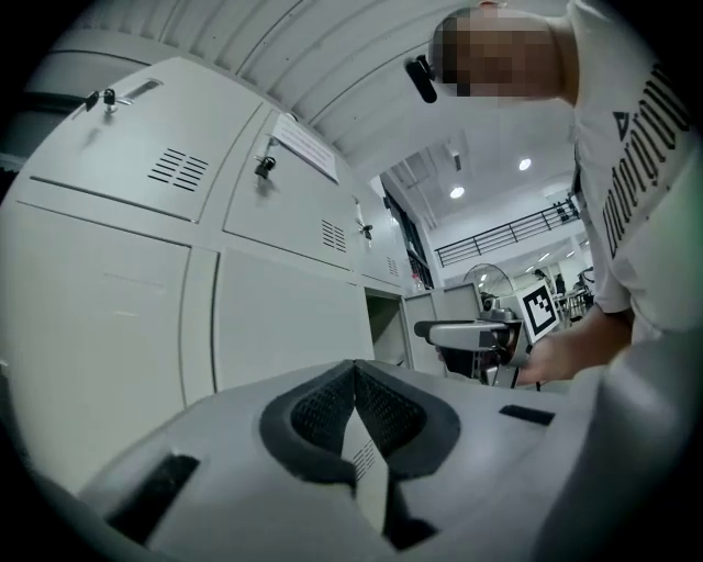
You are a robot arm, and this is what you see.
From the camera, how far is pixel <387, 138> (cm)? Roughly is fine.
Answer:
116 cm
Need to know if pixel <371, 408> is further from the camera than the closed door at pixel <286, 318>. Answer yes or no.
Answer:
no
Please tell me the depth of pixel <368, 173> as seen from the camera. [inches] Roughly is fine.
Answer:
56 in
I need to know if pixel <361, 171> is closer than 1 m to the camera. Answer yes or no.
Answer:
no
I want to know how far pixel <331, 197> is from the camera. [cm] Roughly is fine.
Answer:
39 cm
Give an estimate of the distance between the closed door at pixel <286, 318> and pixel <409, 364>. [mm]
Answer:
501 mm
